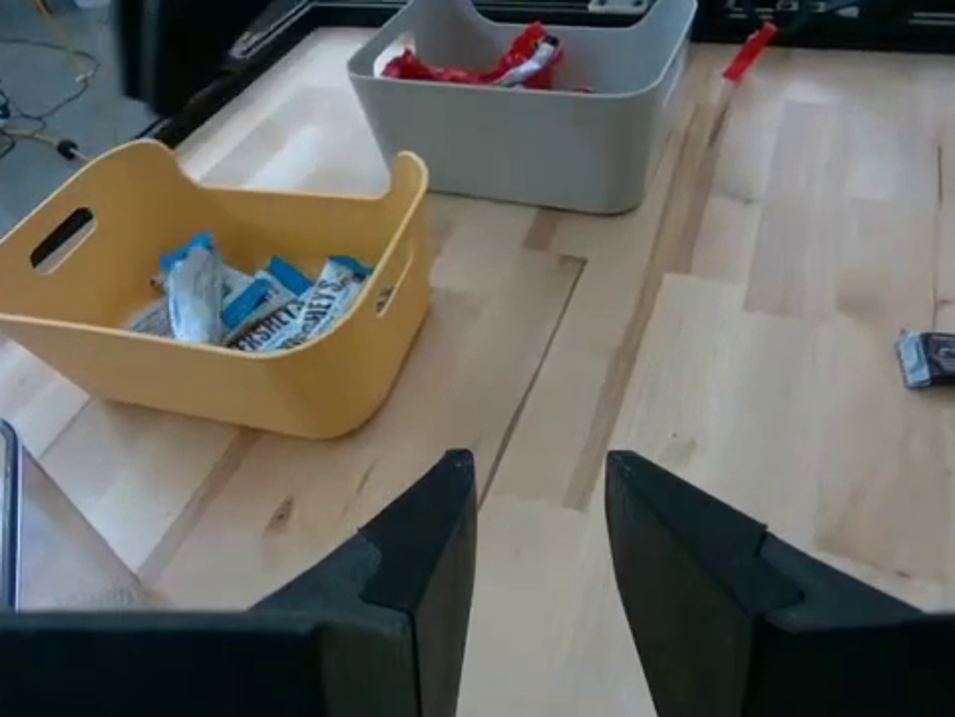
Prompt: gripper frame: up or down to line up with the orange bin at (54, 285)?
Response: Down

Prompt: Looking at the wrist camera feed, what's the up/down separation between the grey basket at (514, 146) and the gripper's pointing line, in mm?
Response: Up: 46 millimeters

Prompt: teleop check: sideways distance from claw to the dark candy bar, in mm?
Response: Right: 199 millimeters

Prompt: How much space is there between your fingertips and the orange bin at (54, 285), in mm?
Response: 335 millimeters

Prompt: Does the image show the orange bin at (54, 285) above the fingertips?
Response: Yes

